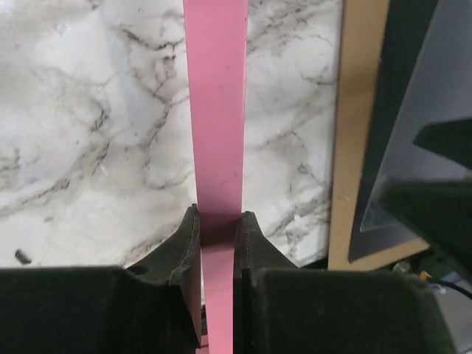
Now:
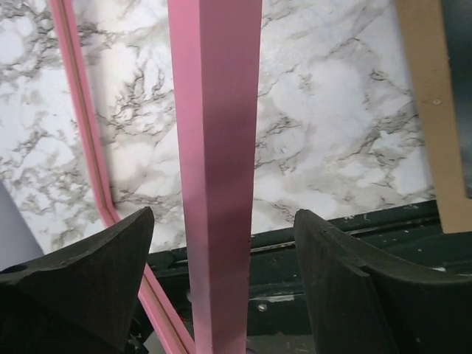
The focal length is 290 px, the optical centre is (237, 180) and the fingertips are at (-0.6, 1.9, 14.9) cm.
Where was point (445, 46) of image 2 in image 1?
[362, 165]
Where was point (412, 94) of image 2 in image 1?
[326, 186]
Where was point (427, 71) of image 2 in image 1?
[346, 175]
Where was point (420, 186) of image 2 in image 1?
[312, 252]
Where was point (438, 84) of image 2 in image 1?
[351, 185]
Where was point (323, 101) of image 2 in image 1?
[249, 191]
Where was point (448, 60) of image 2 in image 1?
[361, 175]
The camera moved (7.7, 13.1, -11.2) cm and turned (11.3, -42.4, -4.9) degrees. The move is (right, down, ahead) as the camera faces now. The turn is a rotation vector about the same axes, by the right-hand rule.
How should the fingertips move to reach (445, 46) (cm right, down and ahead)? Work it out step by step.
Match in image 1: (362, 165)
Lens distortion: small
Without the rotation = (362, 165) rotated by (-11.3, 42.4, 4.9) degrees = (891, 287)
Shift in x = 891 − 445 = 446 px
Pixels from centre = 891 − 237 = 654 px
Depth = (focal length × move right − pixels from centre × move ahead) / shift = (290 × 7.7 − 654 × (-11.2)) / 446 = (2233 − (-7324.8)) / 446 = 9557.8 / 446 = 21.4 cm
Right of the camera ≈ 15.6 cm
Down from the camera ≈ -10.1 cm
Offset = (right, down, depth) − fingertips = (15.6, -10.1, 21.4) − (-0.6, 1.9, 14.9) = (16.2, -12.0, 6.5) cm
Between the fingers? no
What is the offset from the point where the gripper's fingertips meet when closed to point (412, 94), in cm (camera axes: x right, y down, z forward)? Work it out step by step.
Match in image 1: (326, 186)
Lens distortion: small
Without the rotation = (326, 186) rotated by (-11.3, 42.4, 4.9) degrees = (739, 311)
Shift in x = 739 − 412 = 327 px
Pixels from centre = 739 − 237 = 502 px
Depth = (focal length × move right − pixels from centre × move ahead) / shift = (290 × 7.7 − 502 × (-11.2)) / 327 = (2233 − (-5622.4)) / 327 = 7855.4 / 327 = 24.0 cm
Right of the camera ≈ 14.7 cm
Down from the camera ≈ -7.2 cm
Offset = (right, down, depth) − fingertips = (14.7, -7.2, 24.0) − (-0.6, 1.9, 14.9) = (15.3, -9.1, 9.1) cm
Between the fingers? no
